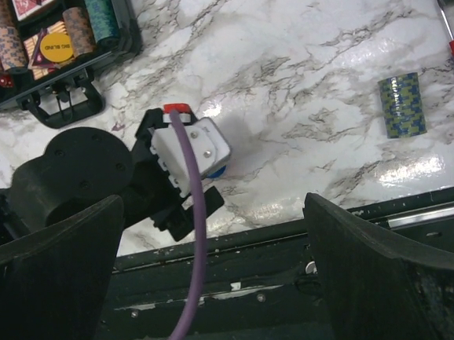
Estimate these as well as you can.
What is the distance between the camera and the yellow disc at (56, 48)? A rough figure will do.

About 0.46 m from the camera.

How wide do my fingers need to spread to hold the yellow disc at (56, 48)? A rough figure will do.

About 0.04 m, judging by the image.

